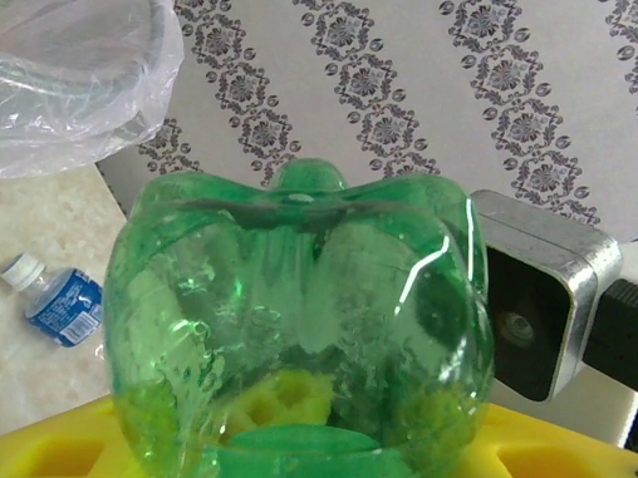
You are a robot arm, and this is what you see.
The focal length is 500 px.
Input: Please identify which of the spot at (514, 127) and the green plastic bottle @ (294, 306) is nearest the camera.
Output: the green plastic bottle @ (294, 306)
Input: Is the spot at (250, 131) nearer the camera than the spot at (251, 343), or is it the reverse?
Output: the spot at (251, 343)
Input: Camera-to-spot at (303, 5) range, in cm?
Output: 53.9cm
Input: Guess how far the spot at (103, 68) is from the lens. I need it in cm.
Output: 21.9cm
